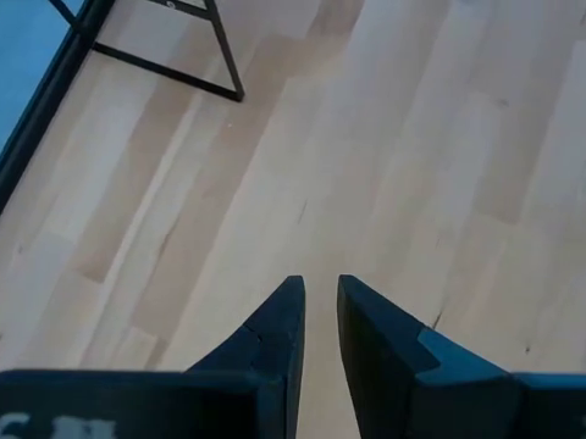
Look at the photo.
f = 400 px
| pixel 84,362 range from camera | 0.397 metres |
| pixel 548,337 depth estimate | 0.386 metres |
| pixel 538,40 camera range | 0.449 metres |
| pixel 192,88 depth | 0.455 metres |
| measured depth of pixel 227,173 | 0.432 metres |
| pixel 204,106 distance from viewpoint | 0.449 metres |
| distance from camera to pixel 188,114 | 0.448 metres |
